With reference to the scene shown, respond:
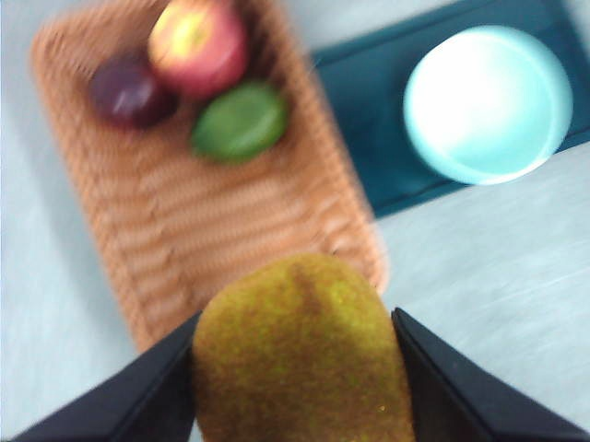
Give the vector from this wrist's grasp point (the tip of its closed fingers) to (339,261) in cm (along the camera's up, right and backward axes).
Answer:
(1.9, 0.9, 1.4)

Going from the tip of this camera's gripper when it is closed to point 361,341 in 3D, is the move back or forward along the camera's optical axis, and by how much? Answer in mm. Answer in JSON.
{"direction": "back", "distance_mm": 32}

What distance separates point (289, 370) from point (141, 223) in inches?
11.37

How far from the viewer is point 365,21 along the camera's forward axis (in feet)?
1.269

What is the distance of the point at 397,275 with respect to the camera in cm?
37.6

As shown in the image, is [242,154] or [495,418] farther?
[242,154]

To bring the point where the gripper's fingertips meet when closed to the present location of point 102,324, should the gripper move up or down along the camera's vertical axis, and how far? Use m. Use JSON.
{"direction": "down", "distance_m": 0.062}

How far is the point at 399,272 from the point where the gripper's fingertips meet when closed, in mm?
268

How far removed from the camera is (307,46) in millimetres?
383

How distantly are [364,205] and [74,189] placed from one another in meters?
0.260

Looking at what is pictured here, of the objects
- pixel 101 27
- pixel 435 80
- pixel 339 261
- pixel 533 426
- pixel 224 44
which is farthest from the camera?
pixel 435 80

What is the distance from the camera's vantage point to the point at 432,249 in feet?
1.243

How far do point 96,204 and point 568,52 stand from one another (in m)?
0.433

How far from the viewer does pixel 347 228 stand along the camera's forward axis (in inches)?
12.65

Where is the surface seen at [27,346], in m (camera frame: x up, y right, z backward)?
(-0.111, -0.242, -0.370)

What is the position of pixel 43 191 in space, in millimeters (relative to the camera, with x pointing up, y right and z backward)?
(26, -230, -376)

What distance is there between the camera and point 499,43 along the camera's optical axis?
1.119ft

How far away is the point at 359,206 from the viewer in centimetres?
31.2

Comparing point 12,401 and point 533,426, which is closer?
point 533,426

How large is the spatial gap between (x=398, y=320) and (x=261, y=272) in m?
0.040

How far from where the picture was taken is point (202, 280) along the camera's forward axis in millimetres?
363

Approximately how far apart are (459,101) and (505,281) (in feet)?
0.549

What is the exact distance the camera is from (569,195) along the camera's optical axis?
0.385 m

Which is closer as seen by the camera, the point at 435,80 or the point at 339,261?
the point at 339,261

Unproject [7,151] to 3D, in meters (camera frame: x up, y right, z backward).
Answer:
(0.063, -0.264, -0.377)

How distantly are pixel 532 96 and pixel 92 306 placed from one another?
1.373 feet

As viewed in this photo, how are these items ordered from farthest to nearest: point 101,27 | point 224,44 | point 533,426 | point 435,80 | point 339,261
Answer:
point 435,80 > point 101,27 > point 224,44 > point 339,261 > point 533,426
